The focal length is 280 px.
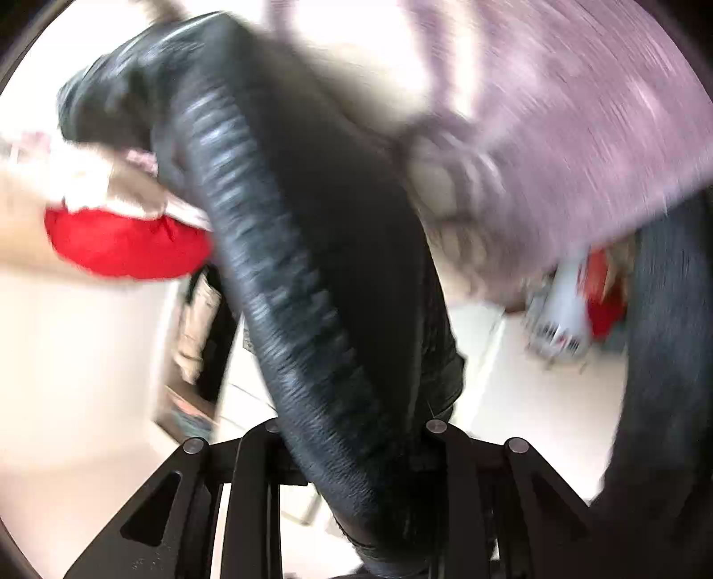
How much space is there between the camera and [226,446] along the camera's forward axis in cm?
7.5

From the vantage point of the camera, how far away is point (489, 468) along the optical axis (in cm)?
6.6

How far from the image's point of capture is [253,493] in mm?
55

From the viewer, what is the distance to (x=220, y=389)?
2.224 m

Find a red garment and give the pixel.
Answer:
(125, 245)

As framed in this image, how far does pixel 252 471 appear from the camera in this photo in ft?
0.202
